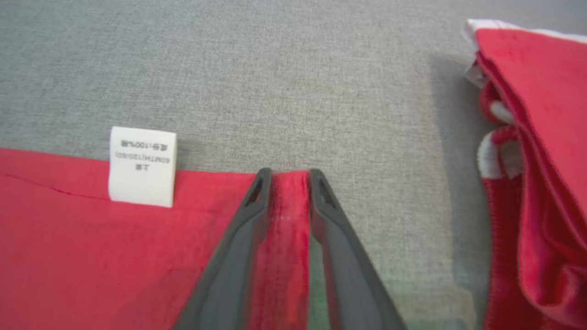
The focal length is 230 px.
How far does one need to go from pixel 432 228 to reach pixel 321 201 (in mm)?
62

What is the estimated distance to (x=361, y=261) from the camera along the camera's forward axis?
6.1 centimetres

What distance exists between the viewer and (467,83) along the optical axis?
0.441ft

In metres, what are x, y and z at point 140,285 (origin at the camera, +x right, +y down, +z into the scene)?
(-0.060, 0.049, 0.085)

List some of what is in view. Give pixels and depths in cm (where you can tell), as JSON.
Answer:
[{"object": "label", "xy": [143, 166], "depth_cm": 8.9}, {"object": "hem", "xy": [288, 216]}]

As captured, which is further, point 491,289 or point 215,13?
point 215,13

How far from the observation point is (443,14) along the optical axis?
0.160 m

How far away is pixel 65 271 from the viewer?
0.085 m

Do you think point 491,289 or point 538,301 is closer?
point 538,301

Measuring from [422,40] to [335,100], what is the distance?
8.1 centimetres

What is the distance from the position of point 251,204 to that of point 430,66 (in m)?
0.137

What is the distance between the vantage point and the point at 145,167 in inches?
3.52

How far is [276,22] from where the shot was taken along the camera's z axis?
143mm

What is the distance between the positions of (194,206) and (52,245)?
2.37 inches

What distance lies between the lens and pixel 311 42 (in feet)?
0.451

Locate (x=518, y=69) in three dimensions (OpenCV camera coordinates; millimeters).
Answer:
(93, -38, 88)

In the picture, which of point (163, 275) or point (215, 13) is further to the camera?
point (215, 13)

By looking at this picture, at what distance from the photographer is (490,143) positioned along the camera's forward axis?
0.344 ft
